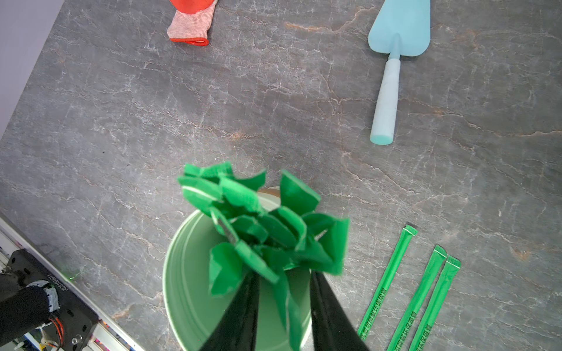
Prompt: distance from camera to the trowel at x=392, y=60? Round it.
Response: That's 25 centimetres.

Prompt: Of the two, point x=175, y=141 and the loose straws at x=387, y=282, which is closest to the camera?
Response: That would be the loose straws at x=387, y=282.

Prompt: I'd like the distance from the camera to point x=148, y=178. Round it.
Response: Approximately 31 centimetres.

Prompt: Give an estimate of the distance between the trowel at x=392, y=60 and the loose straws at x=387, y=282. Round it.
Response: Somewhere around 26 centimetres.

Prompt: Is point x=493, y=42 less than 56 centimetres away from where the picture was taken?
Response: Yes

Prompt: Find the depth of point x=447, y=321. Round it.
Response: Point x=447, y=321 sits about 24 centimetres away.

